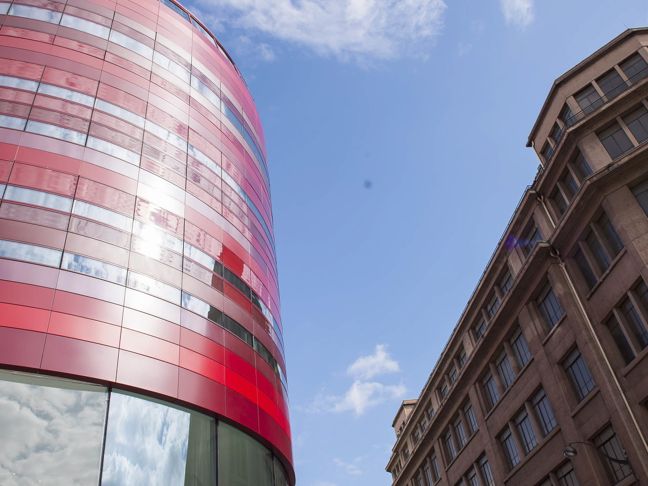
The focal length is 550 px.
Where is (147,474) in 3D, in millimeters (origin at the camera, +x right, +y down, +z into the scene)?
(-6059, 7949, 19092)

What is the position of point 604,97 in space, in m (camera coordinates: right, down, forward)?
(15.72, -8.15, 30.57)

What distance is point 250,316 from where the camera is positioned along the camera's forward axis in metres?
28.2

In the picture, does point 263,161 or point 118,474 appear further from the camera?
point 263,161

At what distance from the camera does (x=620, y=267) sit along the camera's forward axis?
25635 millimetres

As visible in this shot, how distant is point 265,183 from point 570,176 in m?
20.2

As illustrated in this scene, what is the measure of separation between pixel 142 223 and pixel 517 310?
77.4ft

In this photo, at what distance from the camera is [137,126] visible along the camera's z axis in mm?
28374

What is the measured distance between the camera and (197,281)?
2567 centimetres

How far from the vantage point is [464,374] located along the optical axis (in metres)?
42.0

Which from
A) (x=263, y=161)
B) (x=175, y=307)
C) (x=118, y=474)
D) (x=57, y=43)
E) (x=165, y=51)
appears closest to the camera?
(x=118, y=474)

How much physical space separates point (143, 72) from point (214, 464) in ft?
70.2

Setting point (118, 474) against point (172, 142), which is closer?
point (118, 474)

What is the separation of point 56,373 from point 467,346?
3159cm

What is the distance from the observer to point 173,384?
2165 centimetres

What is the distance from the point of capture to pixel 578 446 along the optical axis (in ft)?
91.5

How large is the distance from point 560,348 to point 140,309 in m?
22.0

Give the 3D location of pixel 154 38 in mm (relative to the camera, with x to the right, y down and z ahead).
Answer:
(-10330, -12486, 33925)

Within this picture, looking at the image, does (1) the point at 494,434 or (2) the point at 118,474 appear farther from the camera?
(1) the point at 494,434

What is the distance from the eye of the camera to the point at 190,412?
862 inches

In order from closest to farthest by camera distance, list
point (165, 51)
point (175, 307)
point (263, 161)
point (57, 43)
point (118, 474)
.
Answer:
point (118, 474) → point (175, 307) → point (57, 43) → point (165, 51) → point (263, 161)

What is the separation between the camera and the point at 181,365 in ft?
73.6

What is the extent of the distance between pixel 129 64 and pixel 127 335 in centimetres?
1668
